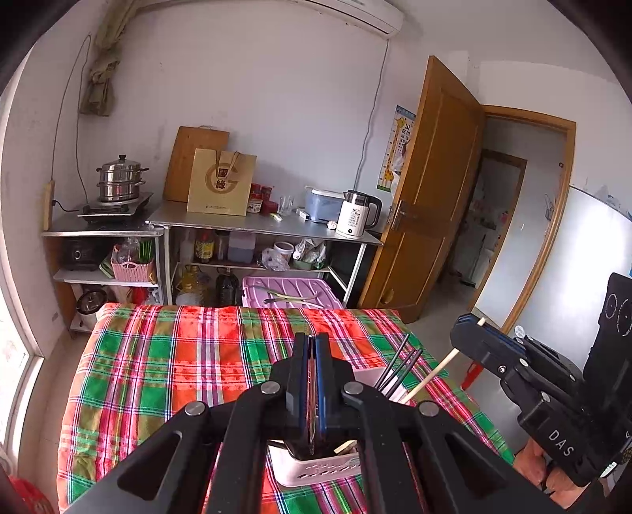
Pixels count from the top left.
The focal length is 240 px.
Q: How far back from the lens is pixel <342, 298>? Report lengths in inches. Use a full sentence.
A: Pixel <342, 298> lies at roughly 58.8 in from the camera.
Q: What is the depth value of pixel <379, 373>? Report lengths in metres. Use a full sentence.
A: Relative to the camera, pixel <379, 373> sits at a depth of 0.294 m.
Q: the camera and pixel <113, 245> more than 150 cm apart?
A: no
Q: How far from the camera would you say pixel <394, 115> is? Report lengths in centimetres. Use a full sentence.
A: Along the camera's viewing axis, pixel <394, 115> is 141.9 cm out.
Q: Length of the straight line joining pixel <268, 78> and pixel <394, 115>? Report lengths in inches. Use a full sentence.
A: The segment joining pixel <268, 78> and pixel <394, 115> has a length of 36.5 in.
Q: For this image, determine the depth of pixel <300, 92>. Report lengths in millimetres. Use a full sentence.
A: Relative to the camera, pixel <300, 92> sits at a depth of 1170 mm.
